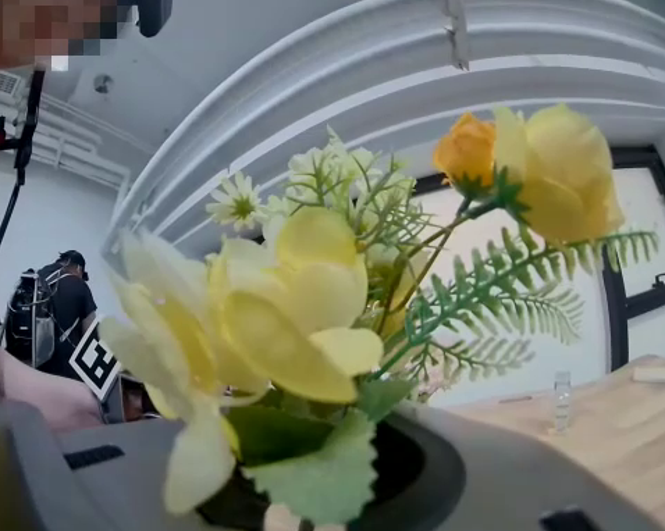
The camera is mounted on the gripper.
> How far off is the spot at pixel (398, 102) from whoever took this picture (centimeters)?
84.0 centimeters
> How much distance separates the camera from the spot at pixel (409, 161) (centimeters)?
93.5 centimeters
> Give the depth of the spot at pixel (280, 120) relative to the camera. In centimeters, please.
84.2 centimeters
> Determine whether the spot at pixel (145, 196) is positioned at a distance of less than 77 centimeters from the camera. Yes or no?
no
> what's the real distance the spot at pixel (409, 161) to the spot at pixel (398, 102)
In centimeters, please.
28.4 centimeters
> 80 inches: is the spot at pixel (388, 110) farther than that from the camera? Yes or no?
no
